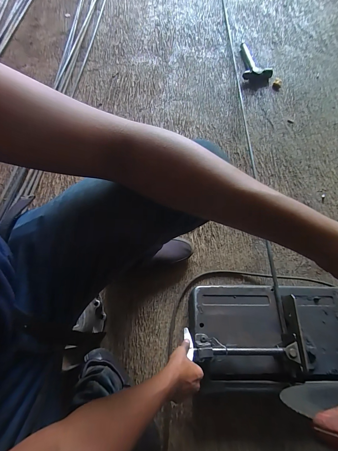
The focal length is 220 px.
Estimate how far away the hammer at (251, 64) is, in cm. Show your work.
Edge pixels: (244, 43), (244, 79)
Actual size parallel to the image plane ≈ 18.1 cm
Size in the image = 79 - 43 = 36 px
Distance from the camera = focal length * actual size / size in the image = 220 * 18.1 / 36 = 110.6 cm
